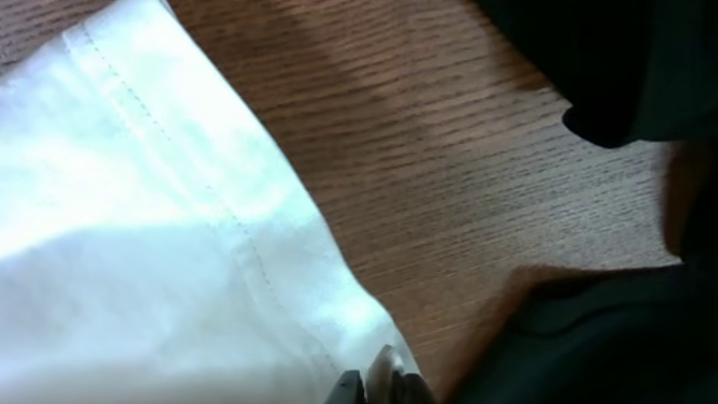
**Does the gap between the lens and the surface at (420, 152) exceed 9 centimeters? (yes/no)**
yes

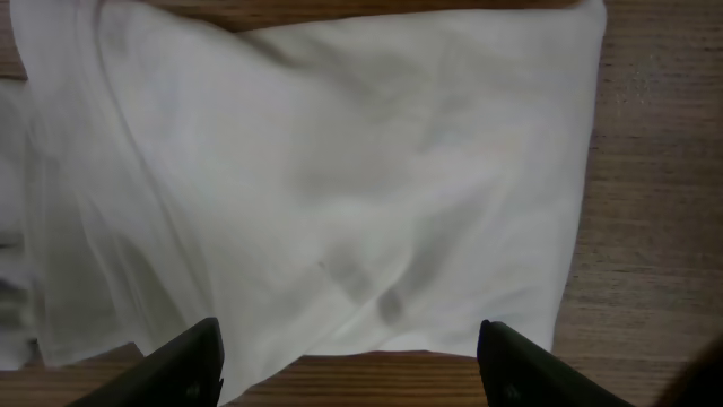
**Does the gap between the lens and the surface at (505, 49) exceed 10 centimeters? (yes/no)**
yes

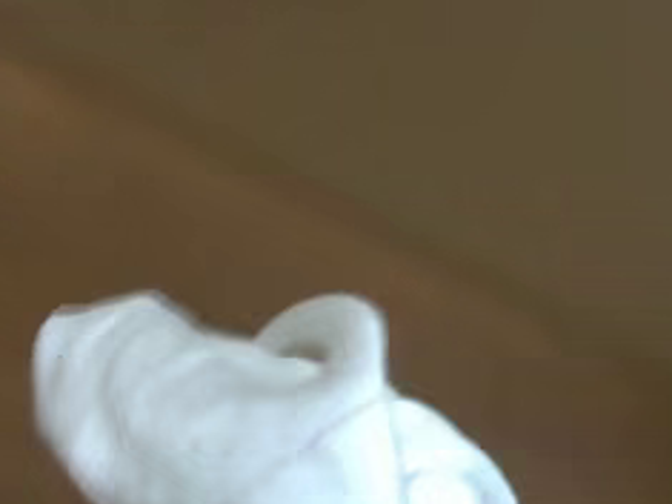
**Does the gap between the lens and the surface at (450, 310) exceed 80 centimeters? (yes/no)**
no

